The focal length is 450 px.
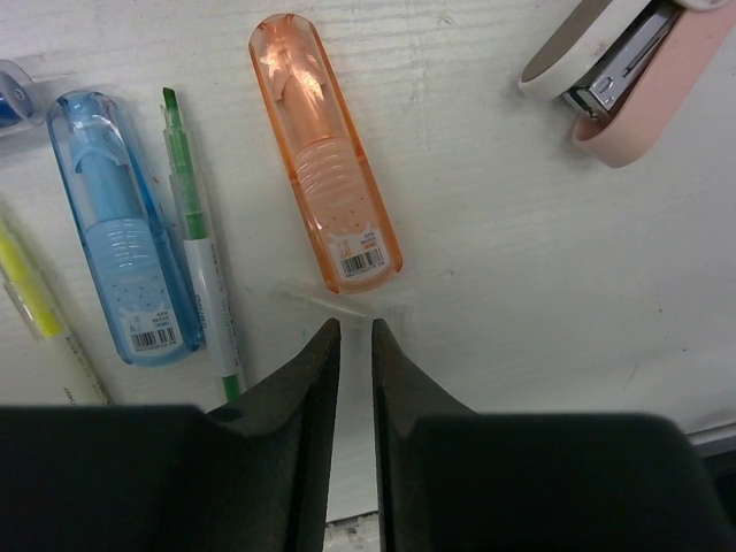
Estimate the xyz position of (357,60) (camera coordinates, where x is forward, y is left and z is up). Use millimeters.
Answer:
(139, 6, 68)

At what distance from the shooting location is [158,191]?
140 mm

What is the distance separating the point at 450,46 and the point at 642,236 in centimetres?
9.9

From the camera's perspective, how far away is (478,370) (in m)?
0.174

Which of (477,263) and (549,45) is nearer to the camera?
(549,45)

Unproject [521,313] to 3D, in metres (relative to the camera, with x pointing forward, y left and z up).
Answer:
(0.169, -0.055, -0.013)

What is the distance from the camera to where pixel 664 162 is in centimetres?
16.0

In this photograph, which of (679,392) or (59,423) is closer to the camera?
(59,423)

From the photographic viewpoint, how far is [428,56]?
141 millimetres

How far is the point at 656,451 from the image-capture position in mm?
33

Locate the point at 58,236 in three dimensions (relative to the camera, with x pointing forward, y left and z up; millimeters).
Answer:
(142, 102, 14)

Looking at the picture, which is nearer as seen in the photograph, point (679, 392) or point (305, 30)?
point (305, 30)

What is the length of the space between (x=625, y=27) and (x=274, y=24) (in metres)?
0.096

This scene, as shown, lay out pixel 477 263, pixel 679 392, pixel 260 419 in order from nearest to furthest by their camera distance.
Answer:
pixel 260 419 < pixel 477 263 < pixel 679 392

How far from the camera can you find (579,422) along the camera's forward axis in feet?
0.113

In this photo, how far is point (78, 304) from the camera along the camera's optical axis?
149 mm

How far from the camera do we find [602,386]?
183 millimetres

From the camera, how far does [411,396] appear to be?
8.2 cm

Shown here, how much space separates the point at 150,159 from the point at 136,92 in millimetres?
20

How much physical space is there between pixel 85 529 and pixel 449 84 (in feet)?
0.476

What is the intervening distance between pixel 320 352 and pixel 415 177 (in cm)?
6.8

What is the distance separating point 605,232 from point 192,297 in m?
0.148

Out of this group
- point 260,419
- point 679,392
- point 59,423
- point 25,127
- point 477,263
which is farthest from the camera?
point 679,392
